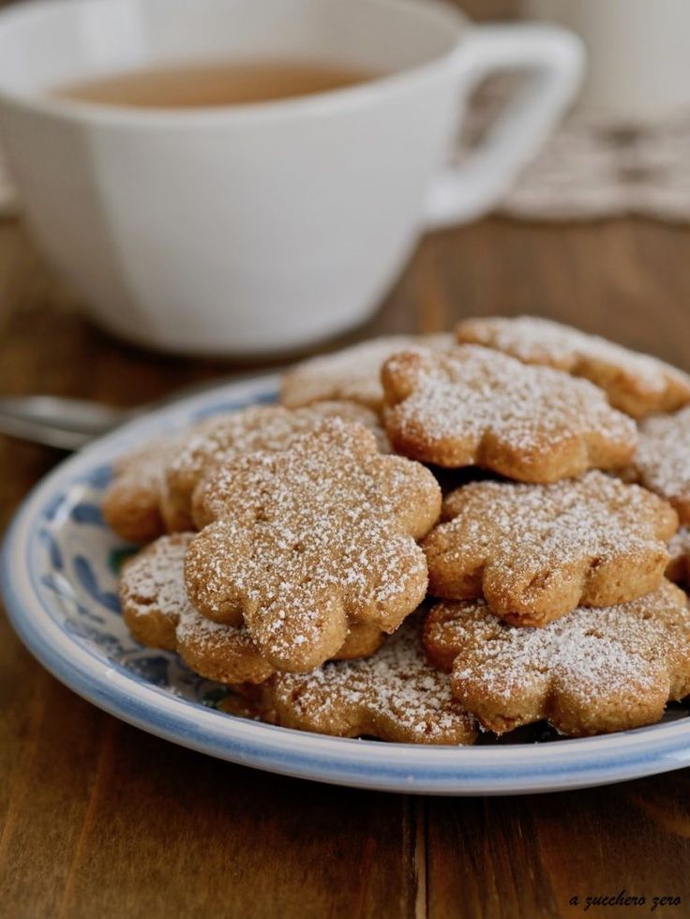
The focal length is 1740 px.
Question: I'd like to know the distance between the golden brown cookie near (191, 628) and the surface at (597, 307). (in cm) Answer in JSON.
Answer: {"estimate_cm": 22.4}

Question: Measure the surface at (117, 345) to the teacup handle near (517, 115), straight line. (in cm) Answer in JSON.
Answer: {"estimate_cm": 12.4}

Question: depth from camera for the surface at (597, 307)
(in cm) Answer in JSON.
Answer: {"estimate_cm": 48.2}

